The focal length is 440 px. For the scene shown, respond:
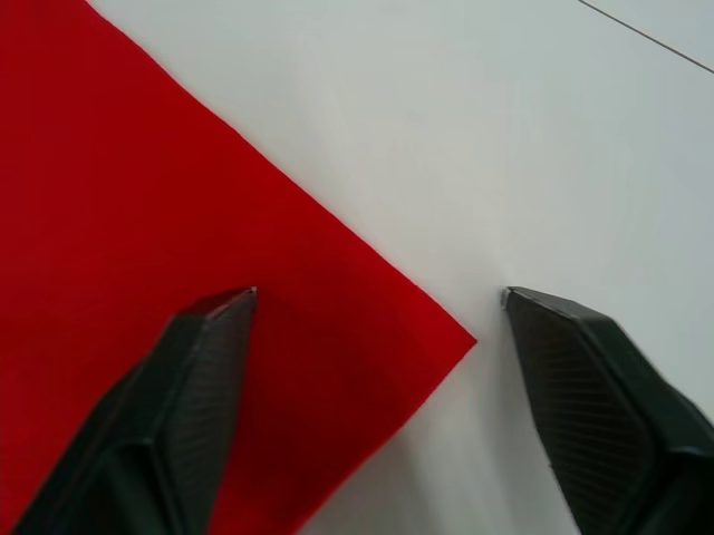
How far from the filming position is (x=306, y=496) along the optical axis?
0.283ft

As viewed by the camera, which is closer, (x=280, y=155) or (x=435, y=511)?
(x=435, y=511)

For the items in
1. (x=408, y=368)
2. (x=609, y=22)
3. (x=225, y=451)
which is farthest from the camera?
(x=609, y=22)

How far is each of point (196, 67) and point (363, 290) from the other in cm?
8.3

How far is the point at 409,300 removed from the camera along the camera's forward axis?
0.331 feet

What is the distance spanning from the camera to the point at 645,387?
0.198 feet

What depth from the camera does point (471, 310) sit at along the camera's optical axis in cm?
10.0

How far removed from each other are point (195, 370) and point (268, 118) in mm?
79

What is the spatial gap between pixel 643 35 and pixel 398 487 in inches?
5.88

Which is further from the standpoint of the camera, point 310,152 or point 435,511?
point 310,152

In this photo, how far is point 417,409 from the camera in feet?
0.31

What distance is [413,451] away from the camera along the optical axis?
0.298 feet

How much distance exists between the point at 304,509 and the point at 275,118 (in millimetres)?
95

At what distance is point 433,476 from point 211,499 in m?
0.04

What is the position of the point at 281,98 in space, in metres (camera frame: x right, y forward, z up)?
(-0.021, 0.122, 0.046)

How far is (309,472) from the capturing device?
0.287ft

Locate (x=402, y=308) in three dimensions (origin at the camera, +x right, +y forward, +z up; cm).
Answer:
(1.0, 10.0, -1.0)

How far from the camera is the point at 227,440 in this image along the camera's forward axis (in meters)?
0.07

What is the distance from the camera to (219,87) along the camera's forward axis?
0.403 ft

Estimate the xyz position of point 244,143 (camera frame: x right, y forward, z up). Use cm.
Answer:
(-3.0, 11.7, 3.2)

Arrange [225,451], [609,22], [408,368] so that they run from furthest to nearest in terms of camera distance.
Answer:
[609,22]
[408,368]
[225,451]

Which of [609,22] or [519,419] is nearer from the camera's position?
[519,419]

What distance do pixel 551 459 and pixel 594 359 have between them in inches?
1.04
